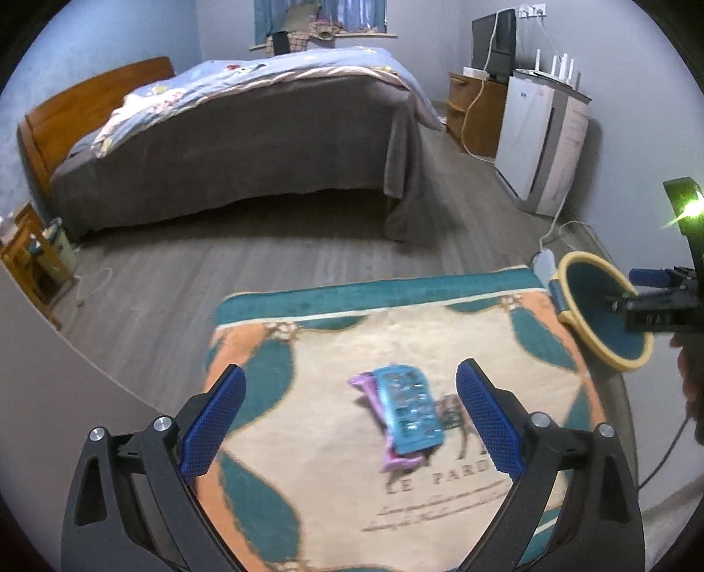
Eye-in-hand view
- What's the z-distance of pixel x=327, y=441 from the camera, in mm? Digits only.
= 251
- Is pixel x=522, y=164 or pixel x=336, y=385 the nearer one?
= pixel x=336, y=385
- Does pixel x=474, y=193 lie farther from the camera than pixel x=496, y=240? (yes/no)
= yes
